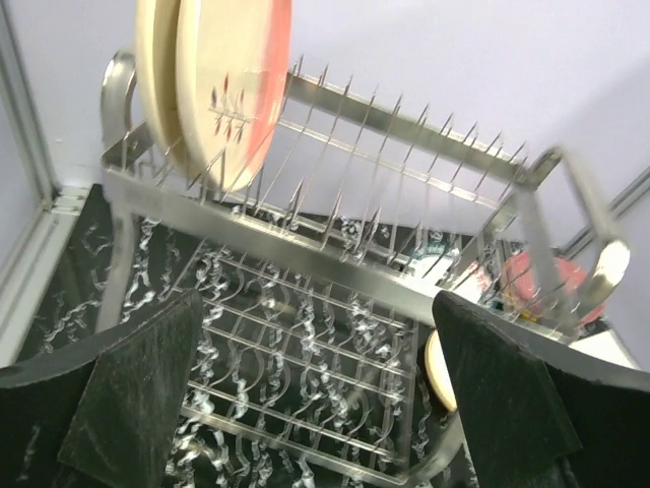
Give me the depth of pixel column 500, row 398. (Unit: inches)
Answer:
3.8 in.
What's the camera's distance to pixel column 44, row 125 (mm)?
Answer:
641 mm.
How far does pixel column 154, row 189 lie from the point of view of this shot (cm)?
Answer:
26.1 cm.
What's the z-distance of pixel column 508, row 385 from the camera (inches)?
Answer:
3.6 in.
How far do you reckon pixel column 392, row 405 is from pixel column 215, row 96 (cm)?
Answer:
51.5 cm.
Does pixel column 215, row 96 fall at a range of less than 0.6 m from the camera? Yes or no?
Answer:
Yes.
